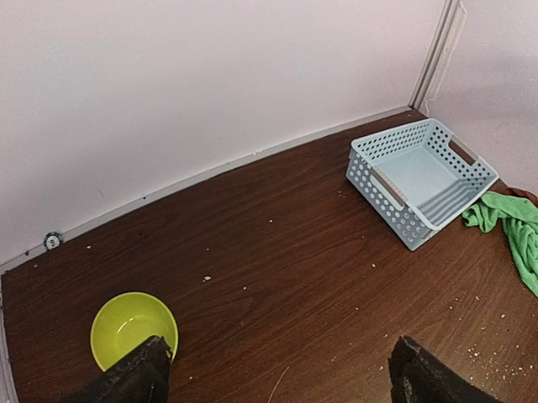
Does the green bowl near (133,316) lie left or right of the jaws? left
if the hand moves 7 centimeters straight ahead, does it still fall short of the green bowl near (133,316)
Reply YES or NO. YES
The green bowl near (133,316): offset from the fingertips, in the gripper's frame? left: 18.9 centimeters / down: 17.1 centimeters / forward: 16.8 centimeters
